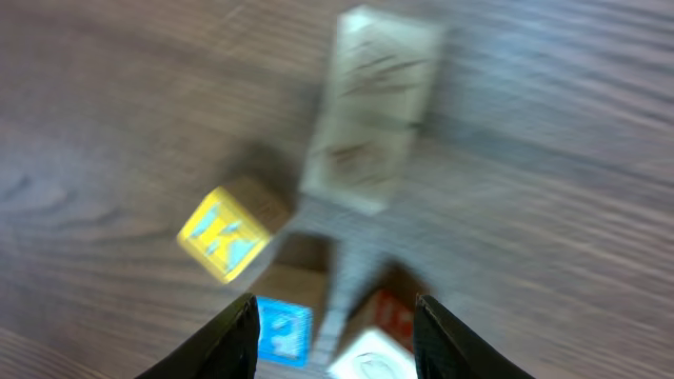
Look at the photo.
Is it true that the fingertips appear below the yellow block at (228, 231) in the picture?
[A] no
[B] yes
B
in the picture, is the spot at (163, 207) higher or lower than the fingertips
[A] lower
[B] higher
B
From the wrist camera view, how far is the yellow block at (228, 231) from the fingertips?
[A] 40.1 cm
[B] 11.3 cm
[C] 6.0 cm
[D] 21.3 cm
C
